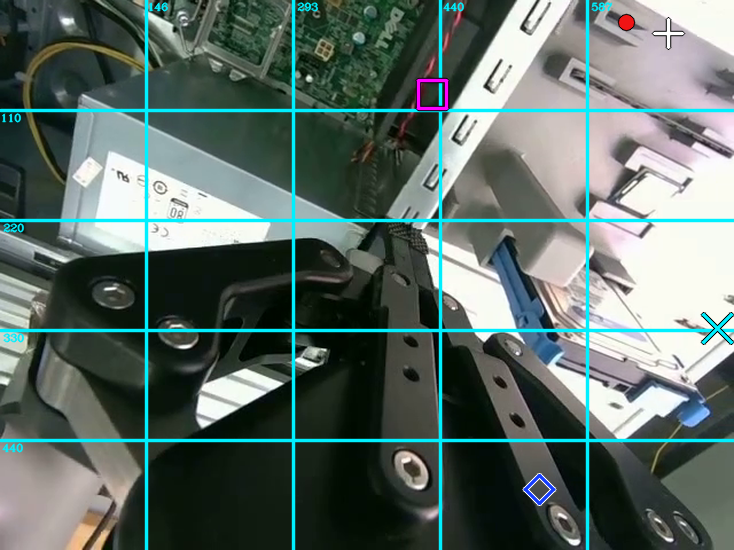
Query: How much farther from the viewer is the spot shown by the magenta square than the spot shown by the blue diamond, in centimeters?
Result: 11.5
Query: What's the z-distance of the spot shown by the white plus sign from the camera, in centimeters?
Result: 30.0
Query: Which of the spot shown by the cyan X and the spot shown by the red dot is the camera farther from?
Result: spot shown by the cyan X
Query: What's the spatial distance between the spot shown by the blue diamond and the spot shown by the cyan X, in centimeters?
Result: 48.7
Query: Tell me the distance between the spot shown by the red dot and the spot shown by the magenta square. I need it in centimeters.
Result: 19.5
